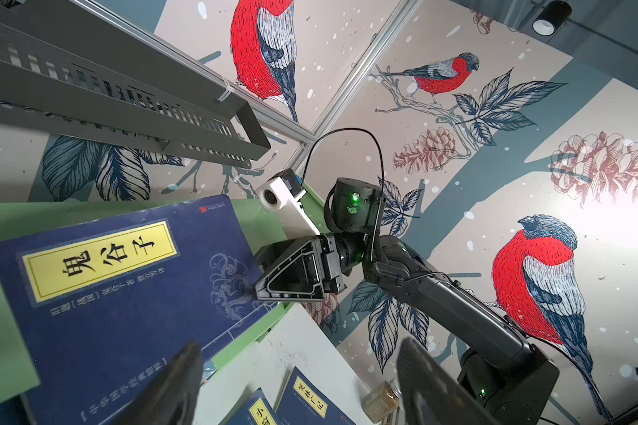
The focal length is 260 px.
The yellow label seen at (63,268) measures 1.2 inches across.
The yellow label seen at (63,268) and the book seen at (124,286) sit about 1.6 inches from each other.
